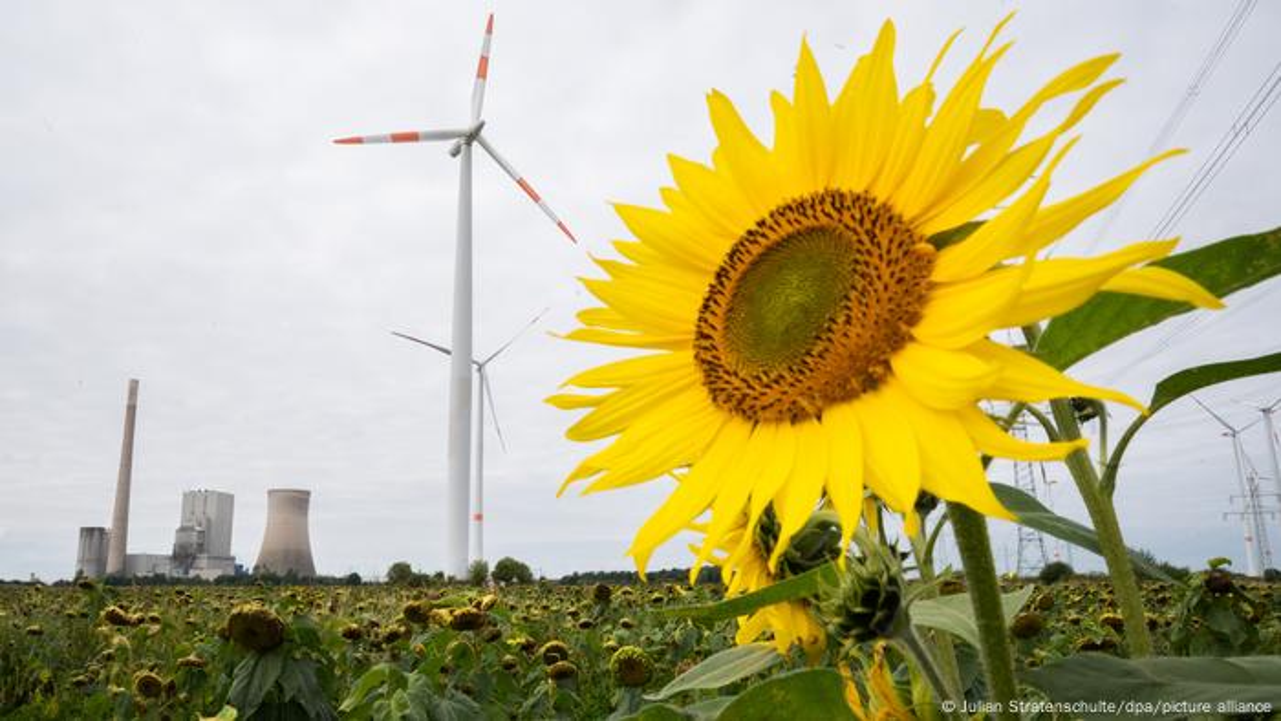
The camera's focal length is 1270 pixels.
1. If I'm looking through this camera, how far away is the sunflower flower center seen at column 811, row 306 (cm)? Number only.
46.9
2. What distance is the large yellow sunflower seen at column 846, row 302 from the camera at (cm)? Number only.
45.2
3. Give me the direct distance from the sunflower flower center seen at column 811, row 306 to the large yellow sunflower seen at column 846, row 302. Give it in cm. Number only.
2.0
4. depth from camera for pixel column 615, row 326
Give it in cm. Number only.
51.5
